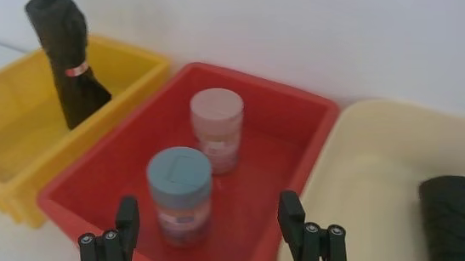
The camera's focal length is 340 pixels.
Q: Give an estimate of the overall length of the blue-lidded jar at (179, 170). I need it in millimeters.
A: 86 mm.
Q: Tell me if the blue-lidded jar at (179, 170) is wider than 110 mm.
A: No.
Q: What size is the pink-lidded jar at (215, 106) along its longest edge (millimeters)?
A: 89 mm.
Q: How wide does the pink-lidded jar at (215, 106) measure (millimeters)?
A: 45 mm.
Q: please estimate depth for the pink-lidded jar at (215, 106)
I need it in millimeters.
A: 315 mm.
